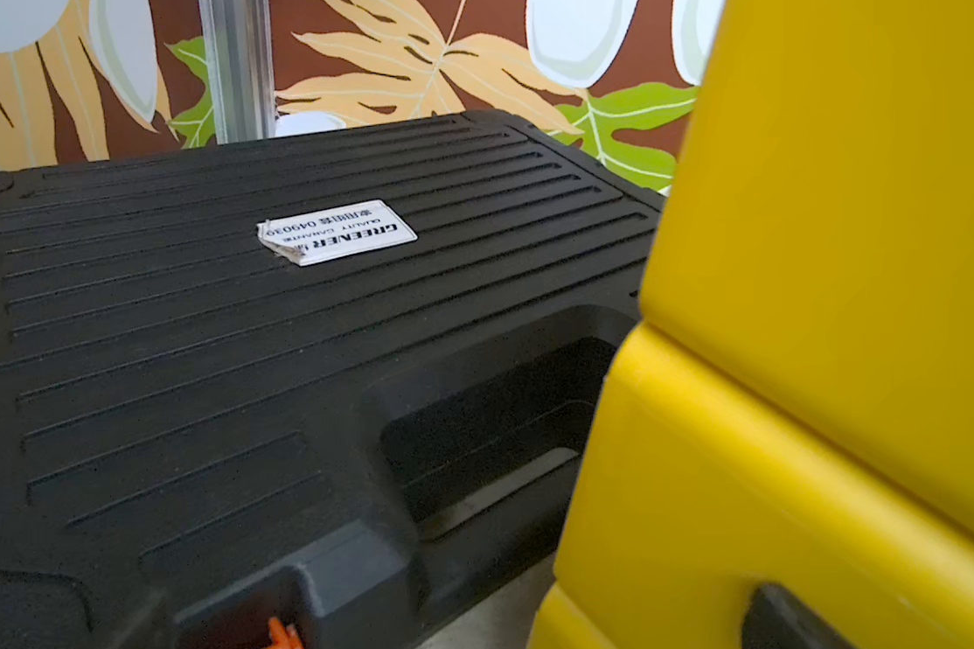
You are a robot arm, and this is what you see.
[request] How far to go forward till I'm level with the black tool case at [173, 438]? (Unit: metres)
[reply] 0.068
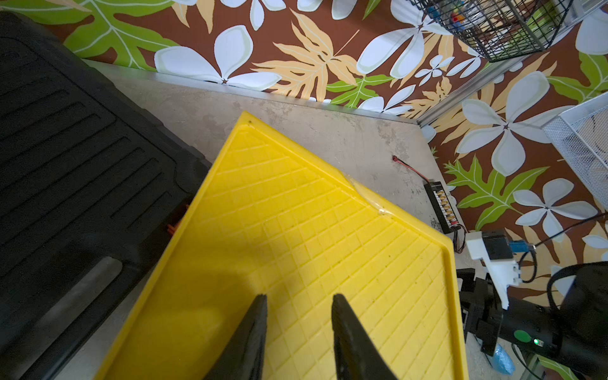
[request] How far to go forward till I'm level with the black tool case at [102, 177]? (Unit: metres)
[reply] 0.121
